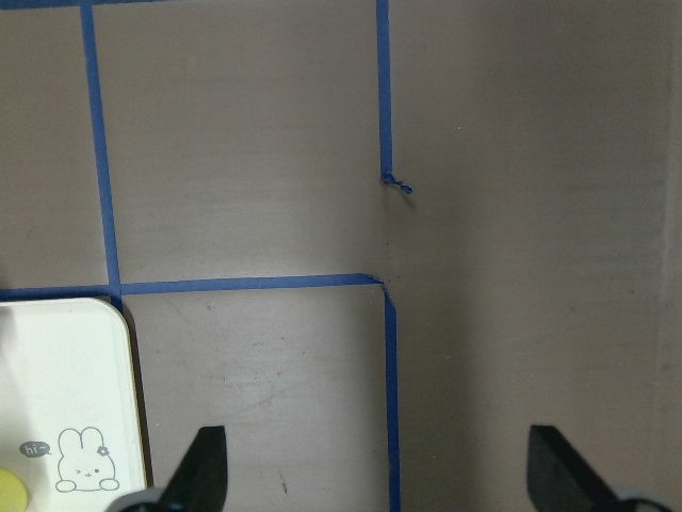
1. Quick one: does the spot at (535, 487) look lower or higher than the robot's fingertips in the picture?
The spot at (535, 487) is lower in the picture.
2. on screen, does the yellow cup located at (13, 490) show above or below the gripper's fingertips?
The yellow cup located at (13, 490) appears below the gripper's fingertips in the photo.
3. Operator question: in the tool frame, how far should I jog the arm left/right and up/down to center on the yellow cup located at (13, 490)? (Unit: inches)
It's 12.3 in to the left and 7.2 in down in the gripper's frame.
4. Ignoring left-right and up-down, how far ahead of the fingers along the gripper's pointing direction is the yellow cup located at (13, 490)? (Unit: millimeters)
About 260 mm along the axis.
